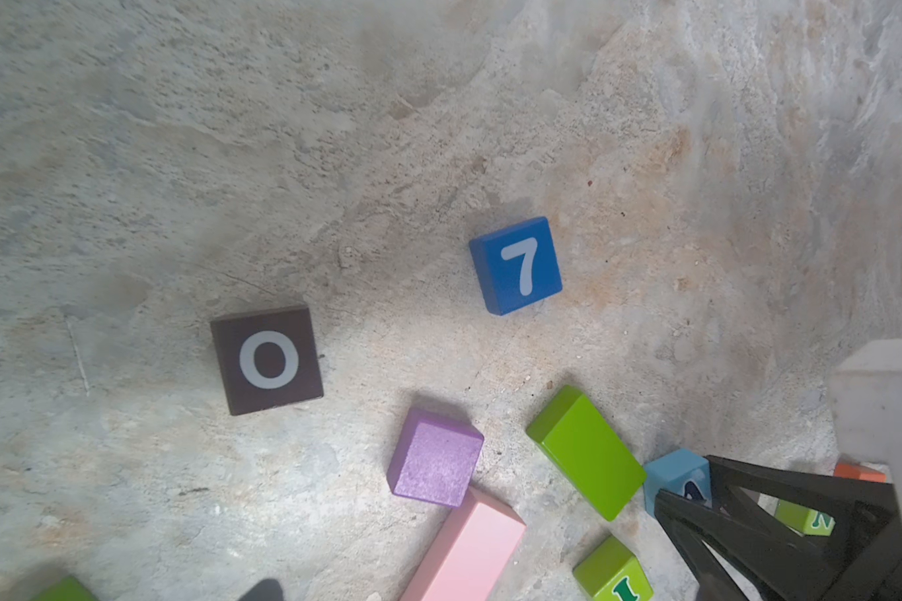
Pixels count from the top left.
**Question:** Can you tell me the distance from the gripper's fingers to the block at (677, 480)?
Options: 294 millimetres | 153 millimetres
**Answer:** 153 millimetres

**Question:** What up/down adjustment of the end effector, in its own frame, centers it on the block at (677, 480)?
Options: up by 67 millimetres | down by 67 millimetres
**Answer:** down by 67 millimetres

